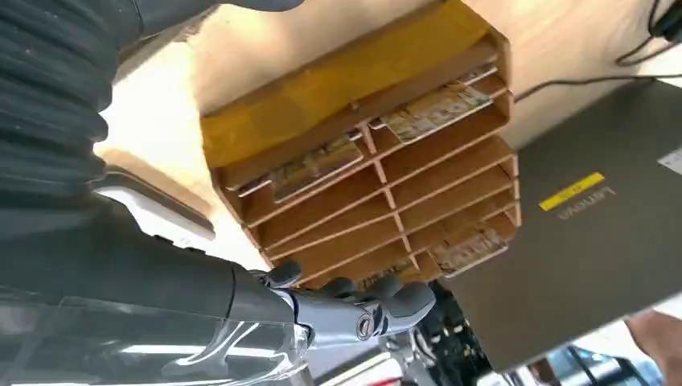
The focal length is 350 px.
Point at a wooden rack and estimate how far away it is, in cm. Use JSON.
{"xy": [361, 224], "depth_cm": 26.4}
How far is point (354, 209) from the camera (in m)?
0.27
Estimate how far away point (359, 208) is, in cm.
26.9
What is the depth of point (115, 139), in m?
0.27
